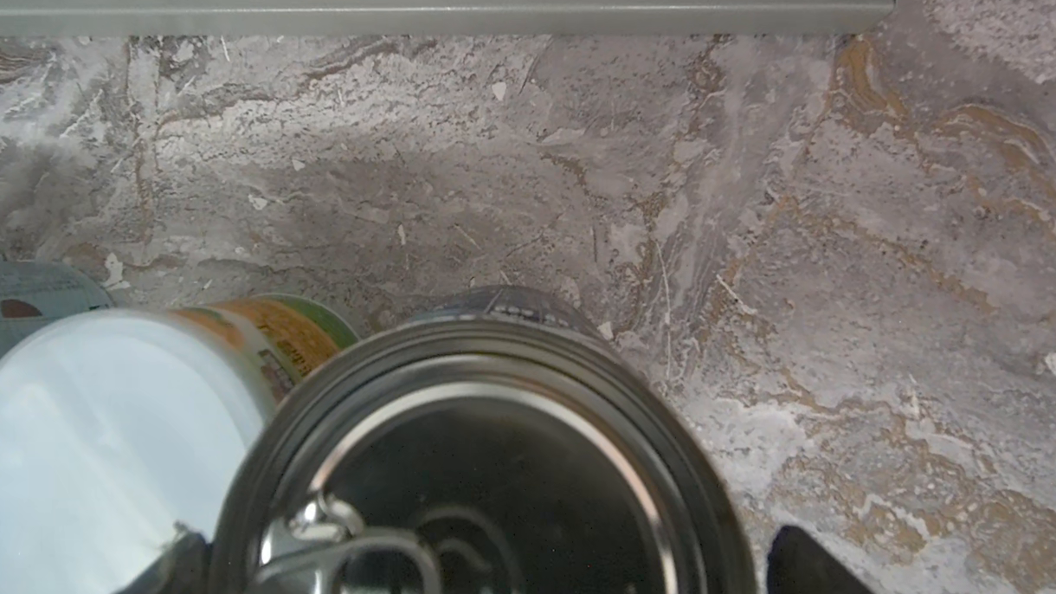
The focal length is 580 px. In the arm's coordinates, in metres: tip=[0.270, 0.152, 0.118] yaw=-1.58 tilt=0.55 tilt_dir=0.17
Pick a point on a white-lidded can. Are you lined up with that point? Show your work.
White-lidded can: at (92, 442)
Where the gripper would land: (478, 562)
Offset right in the image ≈ -0.082 m
Offset up in the image ≈ 0.011 m
Image right, in the arm's axes = (cos(yaw), sin(yaw)) = (cos(-1.58), sin(-1.58)) = (-0.009, -1.000)
Image up, in the arm's axes = (-sin(yaw), cos(yaw)) = (1.000, -0.009)
Move = offset right × image right + offset up × image up = -0.082 × (-0.009, -1.000) + 0.011 × (1.000, -0.009) = (0.012, 0.082) m
Target = tip + move = (0.270, 0.152) + (0.012, 0.082) = (0.282, 0.234) m
Length of the move = √(0.012² + 0.082²) = 0.083 m
Lined up (within 0.02 m)? 0.083 ≥ 0.02, so no
